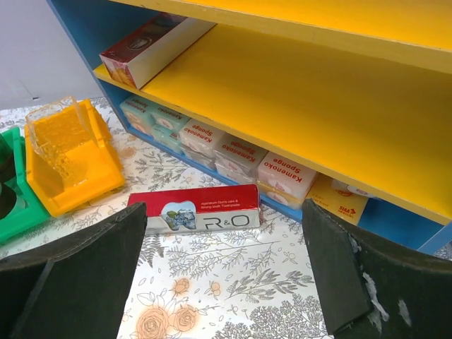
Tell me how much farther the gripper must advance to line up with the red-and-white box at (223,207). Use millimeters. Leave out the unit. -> 117
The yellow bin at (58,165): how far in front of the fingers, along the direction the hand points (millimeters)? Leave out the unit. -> 208
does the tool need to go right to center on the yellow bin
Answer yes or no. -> No
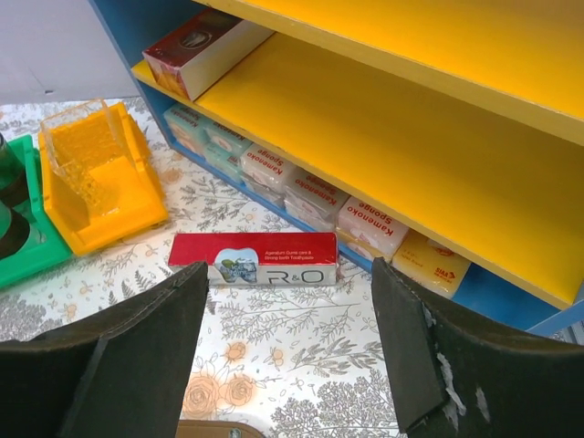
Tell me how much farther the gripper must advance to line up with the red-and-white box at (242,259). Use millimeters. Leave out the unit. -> 137
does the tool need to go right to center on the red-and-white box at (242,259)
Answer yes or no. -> No
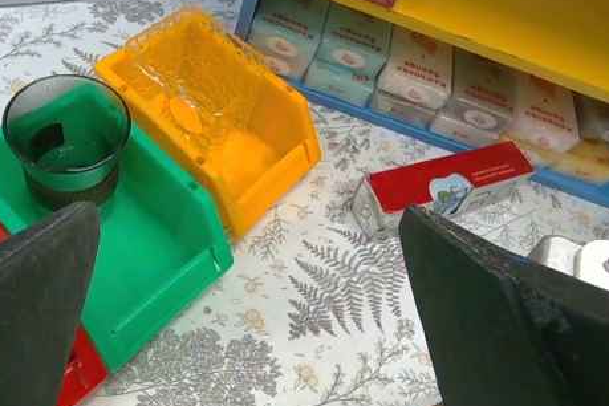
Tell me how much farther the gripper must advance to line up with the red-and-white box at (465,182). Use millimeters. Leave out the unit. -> 212
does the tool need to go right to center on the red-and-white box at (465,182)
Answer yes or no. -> Yes
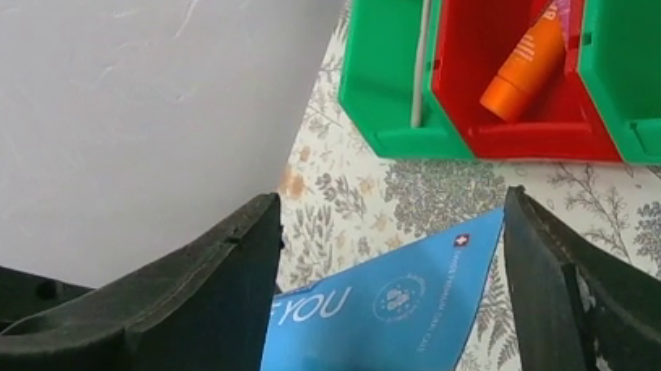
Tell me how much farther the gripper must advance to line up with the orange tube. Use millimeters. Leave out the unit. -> 218
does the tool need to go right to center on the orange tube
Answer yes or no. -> Yes
